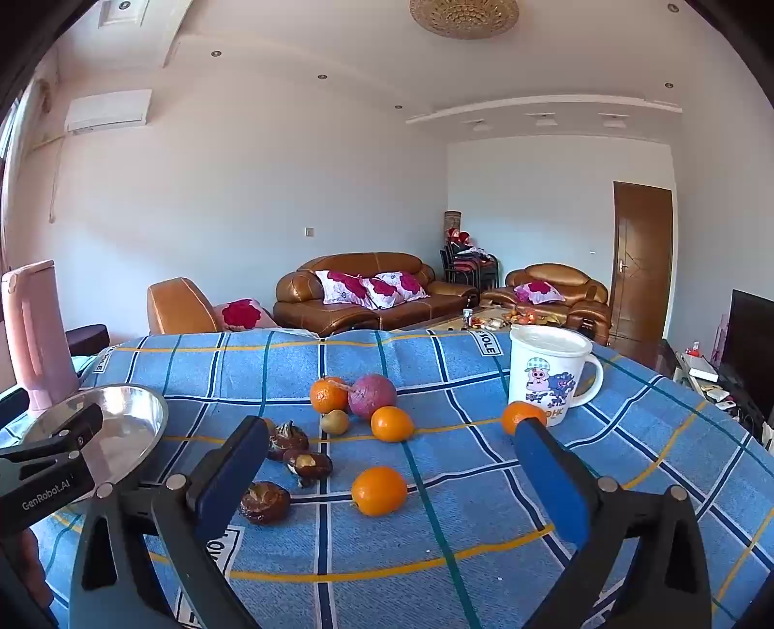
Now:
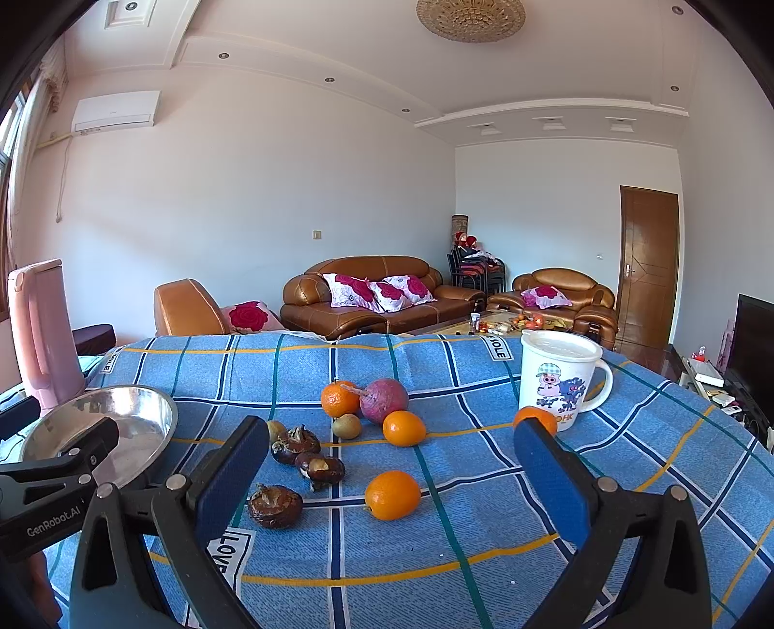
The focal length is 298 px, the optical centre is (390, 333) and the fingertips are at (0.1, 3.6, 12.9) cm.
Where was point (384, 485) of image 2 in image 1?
[370, 480]
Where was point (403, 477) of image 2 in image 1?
[389, 473]
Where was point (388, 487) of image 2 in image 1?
[373, 483]
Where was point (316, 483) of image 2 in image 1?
[304, 479]
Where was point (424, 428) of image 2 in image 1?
[412, 424]
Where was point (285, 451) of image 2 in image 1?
[274, 447]
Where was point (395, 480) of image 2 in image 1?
[381, 475]
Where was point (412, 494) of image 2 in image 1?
[399, 490]
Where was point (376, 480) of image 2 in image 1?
[362, 475]
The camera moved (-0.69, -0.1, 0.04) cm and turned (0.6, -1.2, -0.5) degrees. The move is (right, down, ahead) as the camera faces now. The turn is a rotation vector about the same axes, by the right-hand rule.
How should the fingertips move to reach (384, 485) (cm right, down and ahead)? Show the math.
Same point in image 1: (370, 480)
Lens distortion: small
Without the rotation = (370, 480) rotated by (-0.6, 1.2, 0.5) degrees = (375, 484)
Parallax in x = 375 − 384 = -9 px, too small to triangulate
Depth by eye ≈ 19.1 cm
Right of the camera ≈ -0.4 cm
Down from the camera ≈ 10.7 cm
From the fingertips = (right, down, depth) − fingertips = (-0.4, 10.7, 19.1) − (0.1, 3.6, 12.9) = (-0.5, 7.1, 6.2) cm
If I closed now, would that point be between the fingertips? no
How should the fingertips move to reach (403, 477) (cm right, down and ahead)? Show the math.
Same point in image 1: (389, 473)
Lens distortion: small
Without the rotation = (389, 473) rotated by (-0.6, 1.2, 0.5) degrees = (394, 477)
Parallax in x = 394 − 403 = -9 px, too small to triangulate
Depth by eye ≈ 19.8 cm
Right of the camera ≈ 1.0 cm
Down from the camera ≈ 10.5 cm
From the fingertips = (right, down, depth) − fingertips = (1.0, 10.5, 19.8) − (0.1, 3.6, 12.9) = (0.9, 6.9, 6.9) cm
If I closed now, would that point be between the fingertips? no
